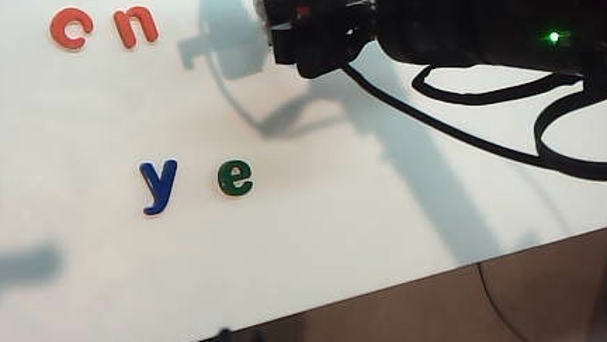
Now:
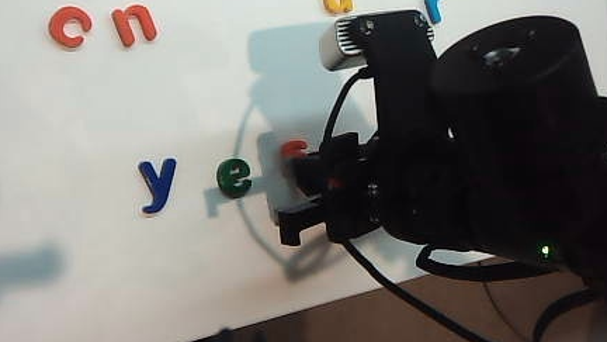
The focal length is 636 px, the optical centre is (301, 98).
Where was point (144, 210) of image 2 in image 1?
[145, 211]
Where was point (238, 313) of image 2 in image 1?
[240, 314]
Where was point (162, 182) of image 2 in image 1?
[163, 183]
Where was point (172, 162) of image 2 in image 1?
[173, 163]
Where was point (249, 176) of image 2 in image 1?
[250, 178]
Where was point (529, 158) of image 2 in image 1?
moved
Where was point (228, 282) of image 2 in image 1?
[228, 283]
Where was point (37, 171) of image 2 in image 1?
[37, 171]
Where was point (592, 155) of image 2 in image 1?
moved
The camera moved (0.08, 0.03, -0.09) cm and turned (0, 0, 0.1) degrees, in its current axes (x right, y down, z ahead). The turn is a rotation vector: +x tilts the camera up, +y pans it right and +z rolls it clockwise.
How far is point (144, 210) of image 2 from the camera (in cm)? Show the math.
In image 1: (145, 211)
Lens distortion: small
With the camera's turn undone = (145, 211) rotated by (0, 0, -0.1) degrees = (145, 211)
Parallax in x = 145 - 144 = 1 px, too small to triangulate
Estimated depth ≈ 39.2 cm
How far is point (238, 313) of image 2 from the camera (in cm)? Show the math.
In image 1: (240, 314)
Lens distortion: small
With the camera's turn undone = (240, 314) rotated by (0, 0, -0.1) degrees = (240, 314)
Parallax in x = 240 - 238 = 2 px, too small to triangulate
Estimated depth ≈ 41.2 cm
